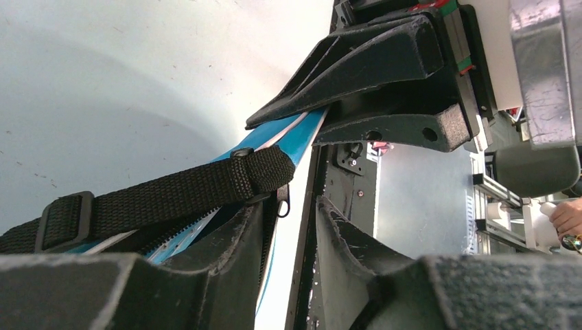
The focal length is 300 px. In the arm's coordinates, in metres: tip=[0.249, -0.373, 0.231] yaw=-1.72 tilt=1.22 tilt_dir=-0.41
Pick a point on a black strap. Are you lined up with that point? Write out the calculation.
Black strap: pixel (227, 181)
Going straight down, the gripper lands at: (175, 224)
Offset right in the picture ≈ -0.038 m (measured in the arm's xy plane; from this camera angle, the point appears right of the landing spot)
Offset up in the picture ≈ 0.004 m
Picture right, in the arm's axes = (cos(yaw), sin(yaw)) = (cos(-1.72), sin(-1.72)) = (-0.149, -0.989)
Picture up, in the arm's axes = (-sin(yaw), cos(yaw)) = (0.989, -0.149)
Move = offset right · picture right + offset up · picture up = -0.038 · (-0.149, -0.989) + 0.004 · (0.989, -0.149) = (0.010, 0.037) m
Goal = tip + move = (0.249, -0.373) + (0.010, 0.037) = (0.259, -0.336) m
Length of the move = √(0.010² + 0.037²) = 0.038 m
Lined up (within 0.02 m)? 0.038 ≥ 0.02, so no
